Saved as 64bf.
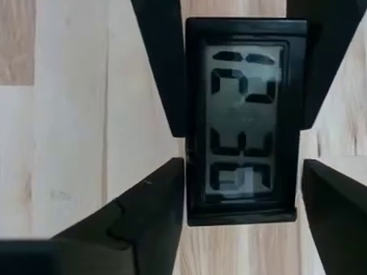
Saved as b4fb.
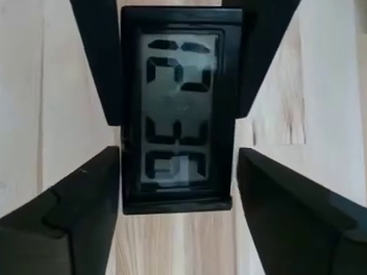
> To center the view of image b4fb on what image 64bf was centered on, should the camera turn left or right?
Left.
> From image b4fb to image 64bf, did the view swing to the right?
No.
